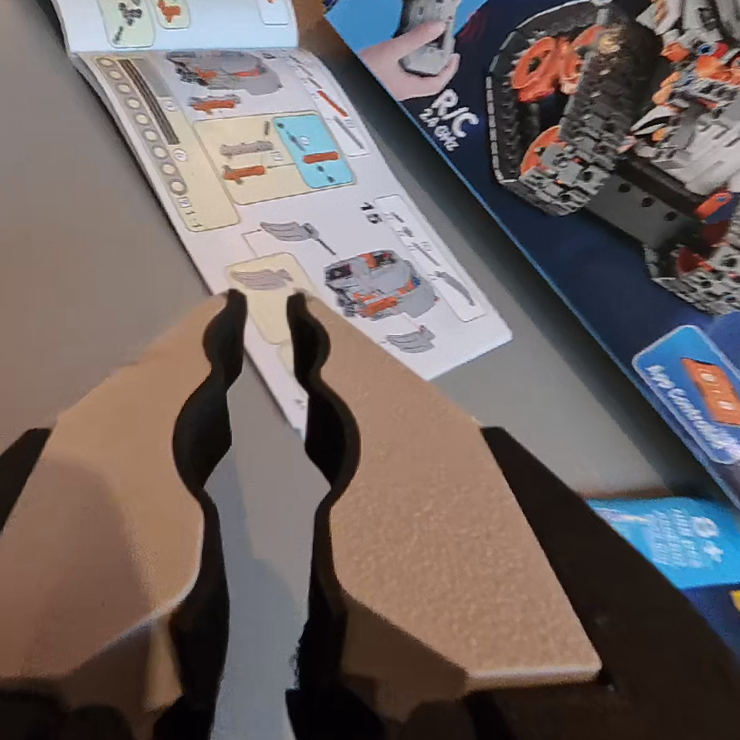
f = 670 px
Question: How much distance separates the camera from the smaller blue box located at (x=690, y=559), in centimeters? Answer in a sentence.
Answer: Measured from the camera, the smaller blue box located at (x=690, y=559) is 28.4 cm away.

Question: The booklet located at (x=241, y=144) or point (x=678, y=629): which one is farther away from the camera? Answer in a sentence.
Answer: Out of the booklet located at (x=241, y=144) and point (x=678, y=629), the one further from the camera is the booklet located at (x=241, y=144).

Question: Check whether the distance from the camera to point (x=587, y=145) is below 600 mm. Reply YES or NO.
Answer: YES

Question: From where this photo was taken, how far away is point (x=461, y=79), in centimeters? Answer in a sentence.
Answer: Relative to the camera, point (x=461, y=79) sits at a depth of 30.6 cm.

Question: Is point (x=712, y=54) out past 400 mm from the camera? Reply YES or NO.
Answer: NO

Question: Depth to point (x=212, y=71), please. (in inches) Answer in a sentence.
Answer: The z-distance from the camera to point (x=212, y=71) is 11.2 in.

